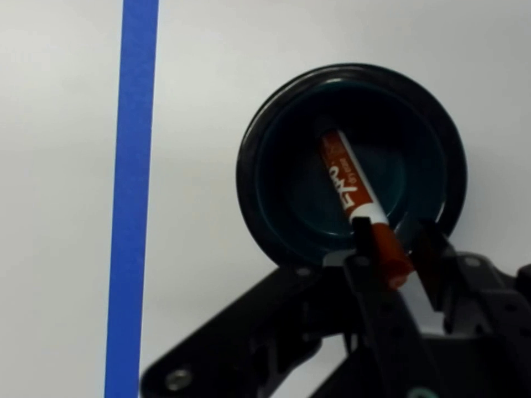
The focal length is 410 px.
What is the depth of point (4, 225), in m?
0.274
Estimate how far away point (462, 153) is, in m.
0.177
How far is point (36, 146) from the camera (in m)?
0.270
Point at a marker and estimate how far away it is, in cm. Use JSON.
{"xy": [358, 202], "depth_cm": 19.1}
